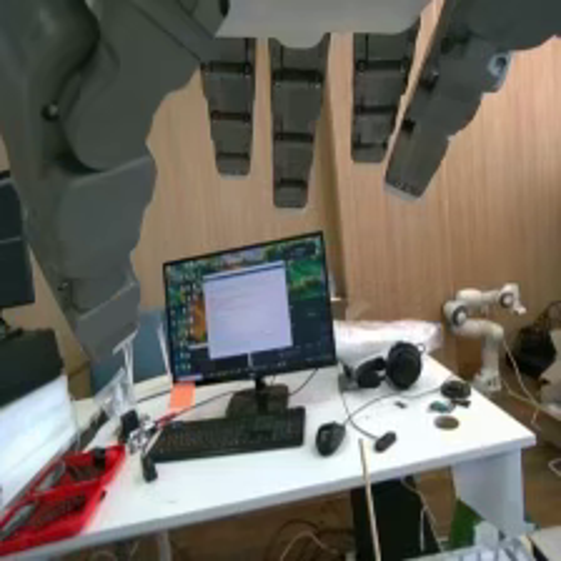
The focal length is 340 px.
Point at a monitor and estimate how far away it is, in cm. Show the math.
Pixel: (254, 311)
Opposite edges: (167, 333), (332, 316)
Span in the image = sqrt((332 - 167)^2 + (333 - 316)^2) = 166 px
Actual span ≈ 54.3 cm
Depth = focal length * actual span / span in the image = 340 * 54.3 / 166 = 111.2 cm
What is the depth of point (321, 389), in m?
1.151
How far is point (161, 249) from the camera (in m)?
2.724
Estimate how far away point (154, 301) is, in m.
2.730
